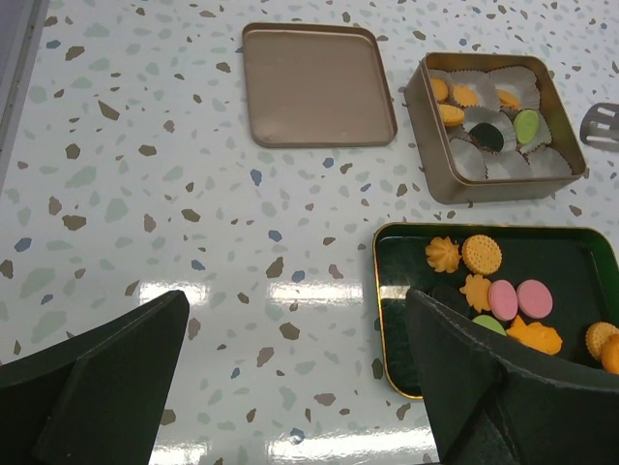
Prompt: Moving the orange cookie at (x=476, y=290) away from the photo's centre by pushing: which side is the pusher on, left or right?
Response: Left

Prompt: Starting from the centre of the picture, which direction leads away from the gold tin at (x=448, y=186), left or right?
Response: Left

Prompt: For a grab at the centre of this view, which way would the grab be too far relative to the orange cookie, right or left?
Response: Left

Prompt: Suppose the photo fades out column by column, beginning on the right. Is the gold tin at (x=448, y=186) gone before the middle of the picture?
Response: Yes

